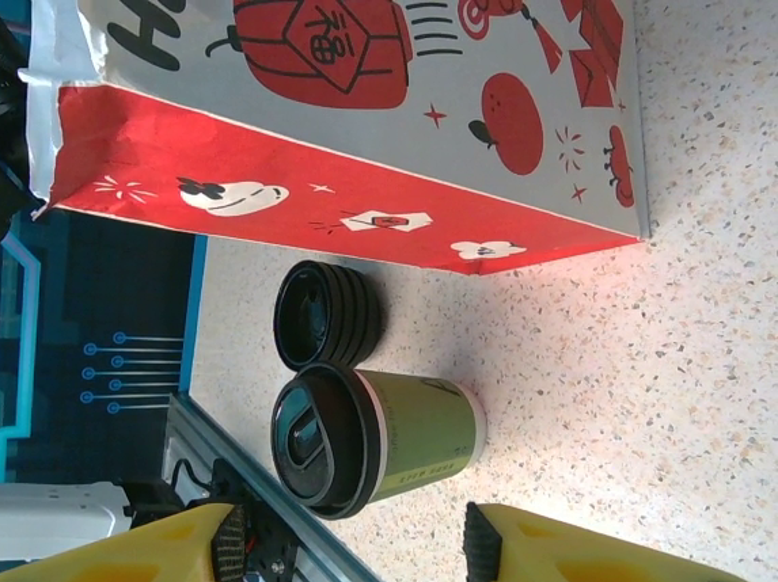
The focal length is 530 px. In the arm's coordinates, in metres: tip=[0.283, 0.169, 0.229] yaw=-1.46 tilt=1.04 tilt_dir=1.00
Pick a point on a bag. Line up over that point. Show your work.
Bag: pixel (422, 134)
Going straight down, the gripper lands at: (768, 443)
Offset right in the image: about -0.041 m
Offset up in the image: about 0.108 m
Image right, in the arm's axes = (cos(yaw), sin(yaw)) = (cos(-1.46), sin(-1.46)) = (0.111, -0.994)
Image up, in the arm's axes = (-sin(yaw), cos(yaw)) = (0.994, 0.111)
Move = offset right * image right + offset up * image up = -0.041 * (0.111, -0.994) + 0.108 * (0.994, 0.111) = (0.103, 0.053) m
New position = tip + move = (0.283, 0.169) + (0.103, 0.053) = (0.386, 0.222) m
Distance to move = sqrt(0.103^2 + 0.053^2) = 0.116 m
Lined up to begin with (within 0.02 m)? 0.116 >= 0.02, so no
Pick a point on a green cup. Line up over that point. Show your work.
Green cup: pixel (360, 437)
Going straight down, the gripper lands at: (768, 443)
Offset right in the image: about -0.144 m
Offset up in the image: about 0.001 m
Image right, in the arm's axes = (cos(yaw), sin(yaw)) = (cos(-1.46), sin(-1.46)) = (0.111, -0.994)
Image up, in the arm's axes = (-sin(yaw), cos(yaw)) = (0.994, 0.111)
Move = offset right * image right + offset up * image up = -0.144 * (0.111, -0.994) + 0.001 * (0.994, 0.111) = (-0.015, 0.143) m
New position = tip + move = (0.283, 0.169) + (-0.015, 0.143) = (0.268, 0.312) m
Distance to move = sqrt((-0.015)^2 + 0.143^2) = 0.144 m
Lined up to begin with (within 0.02 m)? 0.144 >= 0.02, so no
